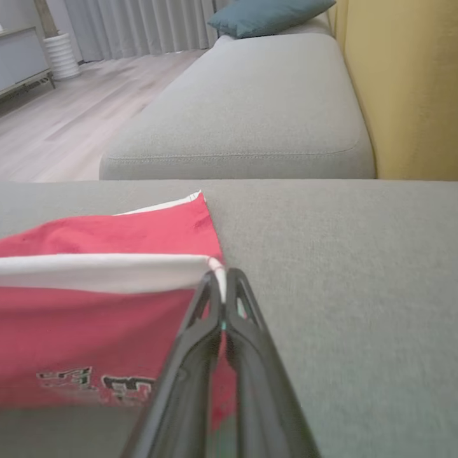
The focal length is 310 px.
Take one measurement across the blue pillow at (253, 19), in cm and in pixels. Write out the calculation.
Actual size ≈ 52.1 cm
Edges: (208, 19), (311, 19)
Apparent size = 311 - 208 = 103 px
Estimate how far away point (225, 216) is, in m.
0.355
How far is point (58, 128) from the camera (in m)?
1.927
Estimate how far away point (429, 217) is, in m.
0.317
